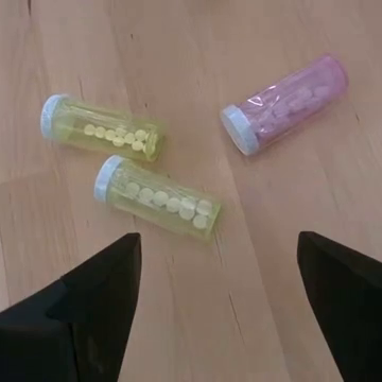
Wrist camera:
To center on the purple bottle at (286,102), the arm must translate right.
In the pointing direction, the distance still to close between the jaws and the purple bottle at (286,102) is 7.5 centimetres.
